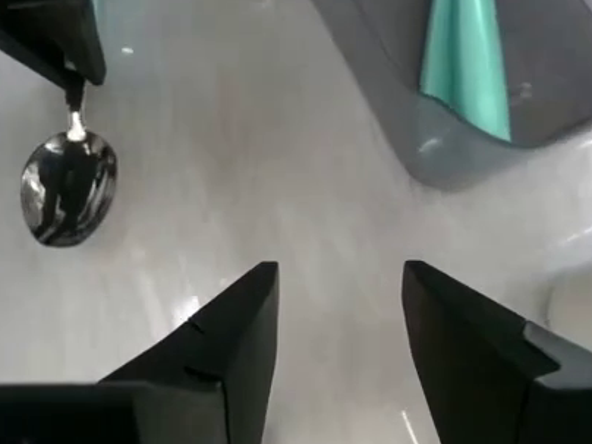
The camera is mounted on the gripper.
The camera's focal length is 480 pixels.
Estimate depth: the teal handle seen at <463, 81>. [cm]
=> 21.0 cm
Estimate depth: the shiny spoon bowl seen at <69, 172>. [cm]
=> 20.9 cm
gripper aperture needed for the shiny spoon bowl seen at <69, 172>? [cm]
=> 4.9 cm
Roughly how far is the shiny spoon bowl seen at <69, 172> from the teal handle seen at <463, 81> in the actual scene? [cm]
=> 17.7 cm
